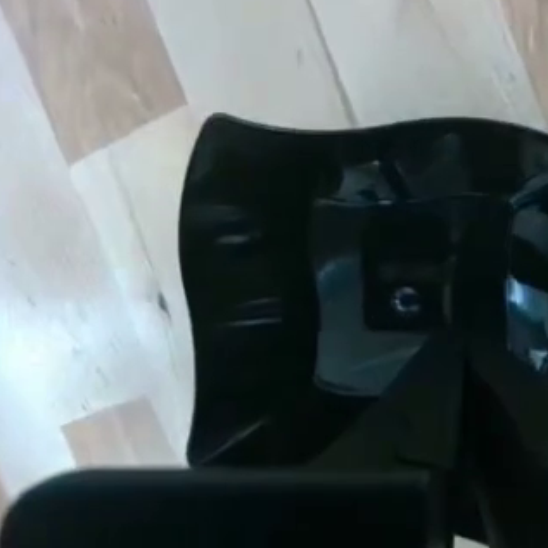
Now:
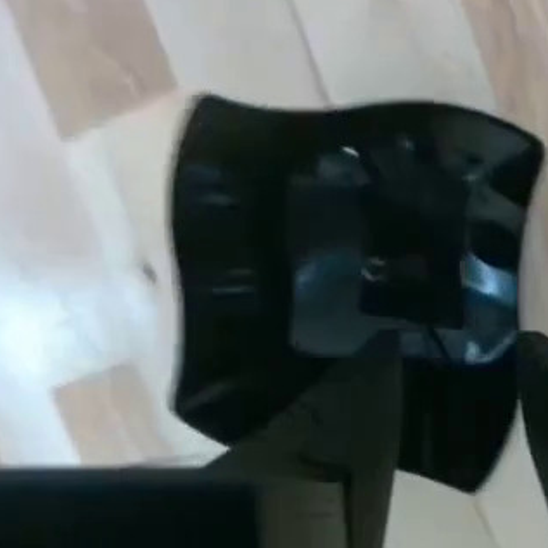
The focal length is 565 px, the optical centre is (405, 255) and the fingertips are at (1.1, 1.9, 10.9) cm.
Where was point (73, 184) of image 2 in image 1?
[80, 208]
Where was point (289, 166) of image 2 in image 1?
[311, 190]
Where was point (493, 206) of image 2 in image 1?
[541, 227]
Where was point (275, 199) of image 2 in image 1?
[297, 225]
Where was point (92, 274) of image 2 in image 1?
[103, 303]
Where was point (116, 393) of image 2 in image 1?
[130, 434]
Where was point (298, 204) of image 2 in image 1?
[322, 229]
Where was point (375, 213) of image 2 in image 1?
[405, 234]
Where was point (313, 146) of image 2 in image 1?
[336, 166]
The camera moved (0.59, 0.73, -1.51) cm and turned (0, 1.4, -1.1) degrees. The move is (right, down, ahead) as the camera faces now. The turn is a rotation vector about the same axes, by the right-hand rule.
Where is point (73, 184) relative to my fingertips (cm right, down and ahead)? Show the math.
Match in image 1: (80, 208)
Lens distortion: small
Corrected for the turn = (80, 208) rotated by (0, -1.4, 1.1) degrees = (62, 201)
Disparity in y = 201 - 184 = 17 px
Pixels from centre = 201 - 255 = -54 px
Depth = (focal length * move down - pixels from centre * move ahead) / disparity = (565 * 0.73 - (-54) * (-1.51)) / 17 = (412.45 - 81.54) / 17 = 330.91 / 17 = 19.5 cm
Right of the camera = (x - centre x) * depth / focal length = (73 - 405) * 19.5 / 565 = -11.5 cm
Down from the camera = (y - centre y) * depth / focal length = (184 - 255) * 19.5 / 565 = -2.5 cm
Offset = (right, down, depth) - fingertips = (-11.5, -2.5, 19.5) - (1.1, 1.9, 10.9) = (-12.6, -4.4, 8.6) cm
Between the fingers? no
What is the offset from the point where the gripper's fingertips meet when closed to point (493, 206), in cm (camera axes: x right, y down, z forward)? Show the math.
Match in image 1: (541, 227)
Lens distortion: small
Corrected for the turn = (541, 227) rotated by (0, -1.4, 1.1) degrees = (527, 230)
Disparity in x = 527 - 493 = 34 px
Pixels from centre = 527 - 405 = 122 px
Depth = (focal length * move right - pixels from centre * move ahead) / disparity = (565 * 0.59 - 122 * (-1.51)) / 34 = (333.35 - (-184.22)) / 34 = 517.57 / 34 = 15.2 cm
Right of the camera = (x - centre x) * depth / focal length = (493 - 405) * 15.2 / 565 = 2.4 cm
Down from the camera = (y - centre y) * depth / focal length = (206 - 255) * 15.2 / 565 = -1.3 cm
Offset = (right, down, depth) - fingertips = (2.4, -1.3, 15.2) - (1.1, 1.9, 10.9) = (1.3, -3.2, 4.3) cm
Between the fingers? no
